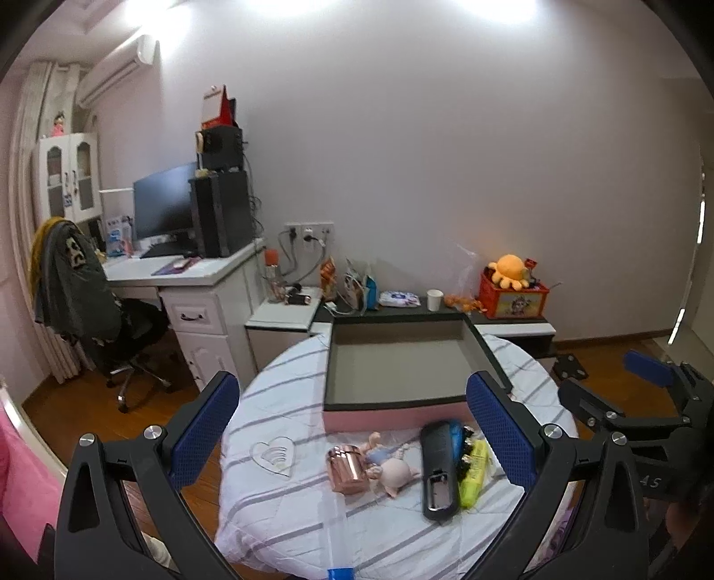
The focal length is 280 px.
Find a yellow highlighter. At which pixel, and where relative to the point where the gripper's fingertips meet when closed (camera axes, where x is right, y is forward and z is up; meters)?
(475, 473), offset (0.156, 0.133, -0.190)

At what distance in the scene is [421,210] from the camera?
1.248 meters

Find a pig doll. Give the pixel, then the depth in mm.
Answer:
[395, 474], 268 mm

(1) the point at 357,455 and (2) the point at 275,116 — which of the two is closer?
(1) the point at 357,455

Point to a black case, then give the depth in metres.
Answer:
(439,469), 0.272 metres

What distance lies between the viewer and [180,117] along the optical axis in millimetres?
1126

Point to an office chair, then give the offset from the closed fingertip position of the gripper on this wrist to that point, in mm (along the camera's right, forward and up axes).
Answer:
[146, 321], offset (-1111, 1060, -117)

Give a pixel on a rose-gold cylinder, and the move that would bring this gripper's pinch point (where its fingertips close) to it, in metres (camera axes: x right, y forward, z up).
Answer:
(346, 469), offset (-0.004, 0.139, -0.167)

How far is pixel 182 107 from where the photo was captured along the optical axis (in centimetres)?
109.9

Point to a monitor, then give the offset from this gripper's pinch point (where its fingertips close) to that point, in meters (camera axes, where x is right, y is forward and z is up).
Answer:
[164, 205], offset (-1.008, 1.057, 0.513)

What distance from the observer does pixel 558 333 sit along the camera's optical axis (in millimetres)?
1410

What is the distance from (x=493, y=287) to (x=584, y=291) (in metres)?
0.841

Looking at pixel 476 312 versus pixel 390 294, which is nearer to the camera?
pixel 476 312

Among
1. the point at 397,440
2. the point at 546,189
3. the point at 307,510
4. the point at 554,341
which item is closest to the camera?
the point at 307,510

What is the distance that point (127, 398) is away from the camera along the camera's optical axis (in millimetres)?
1167

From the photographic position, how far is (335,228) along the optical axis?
4.384 ft

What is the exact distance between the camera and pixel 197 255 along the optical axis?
1141 mm

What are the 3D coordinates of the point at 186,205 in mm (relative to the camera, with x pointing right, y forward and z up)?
(-839, 1180, 452)

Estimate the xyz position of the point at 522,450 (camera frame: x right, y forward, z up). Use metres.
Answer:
(0.052, 0.061, -0.047)

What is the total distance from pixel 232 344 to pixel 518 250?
1.465 m

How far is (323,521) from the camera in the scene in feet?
0.758

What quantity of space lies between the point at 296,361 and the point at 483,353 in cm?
34.8

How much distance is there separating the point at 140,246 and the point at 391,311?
5.439 feet
